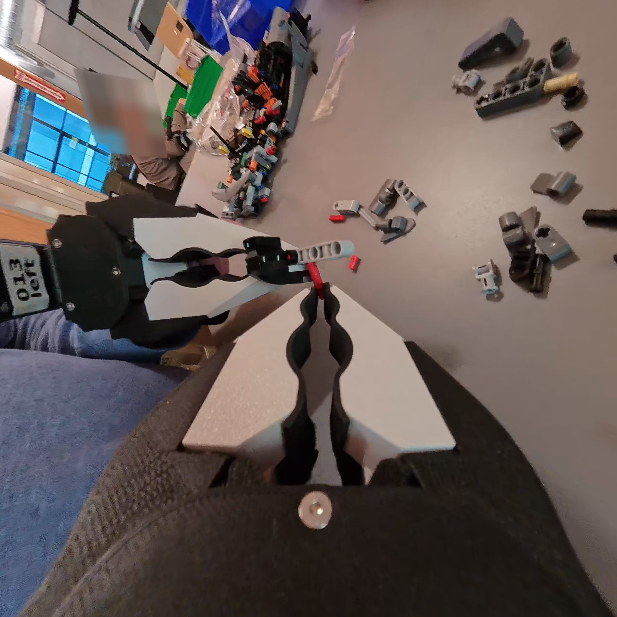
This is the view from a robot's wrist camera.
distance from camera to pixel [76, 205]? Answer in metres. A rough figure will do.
roughly 4.28m
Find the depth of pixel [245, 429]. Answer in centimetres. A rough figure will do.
roughly 7cm
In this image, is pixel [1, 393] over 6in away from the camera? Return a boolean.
true
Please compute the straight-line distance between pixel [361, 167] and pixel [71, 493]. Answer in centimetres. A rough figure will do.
roughly 29cm
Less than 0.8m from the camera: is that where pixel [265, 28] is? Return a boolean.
true
